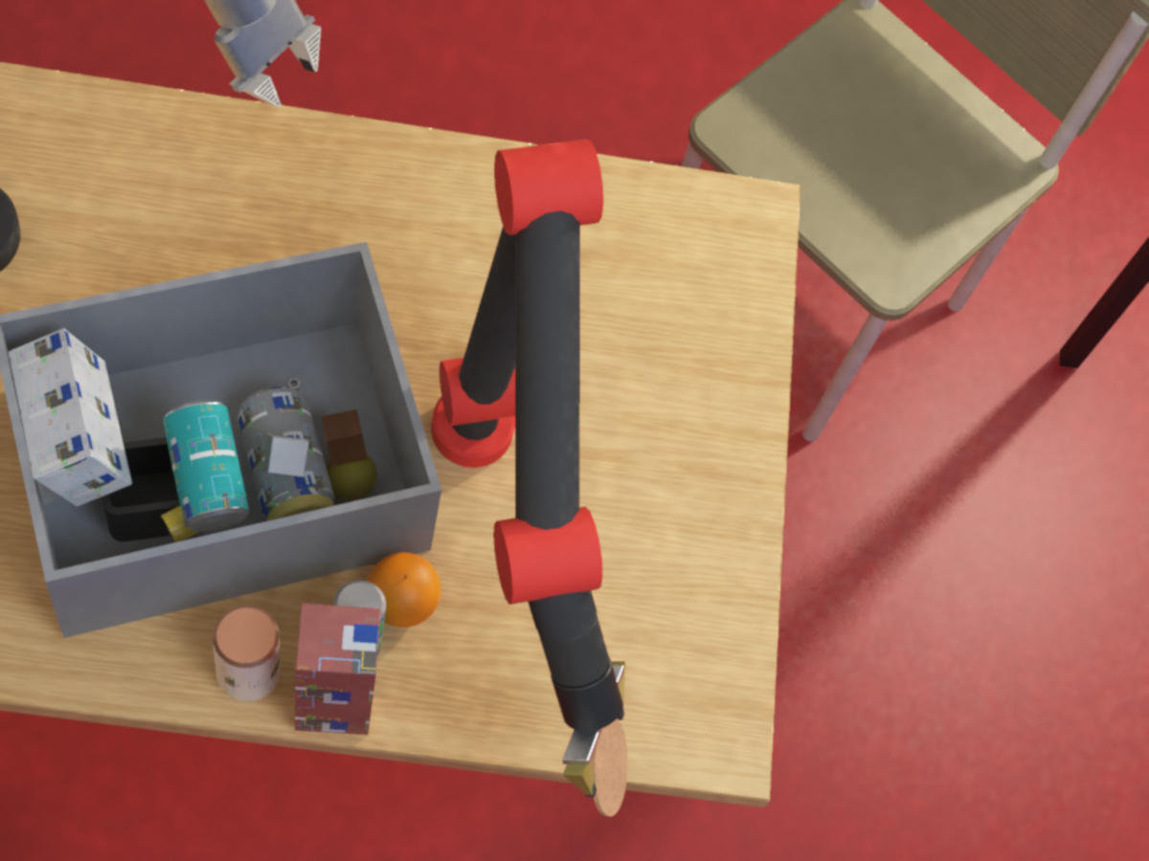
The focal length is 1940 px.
**Does the ball located at column 352, row 478 lie beyond 3 m of the camera? Reply YES or NO.**
NO

**Order pixel column 1024, row 690 and the can located at column 246, row 652 by distance to the camera: which is closest?**
can located at column 246, row 652

**Need depth of pixel column 125, row 407 from the camera. Report lengths in m.**
2.15

**Give me the depth of the box located at column 336, row 669. Report lengths in m.**
1.85

**Pixel column 225, row 259 is how far from the camera, in m?**
2.25

**What's the depth of the cube located at column 285, row 455 in this frame, in m?**
2.01

**Quick one: pixel column 528, row 277 nearer the lens than pixel column 391, row 270? Reply YES or NO.**
YES

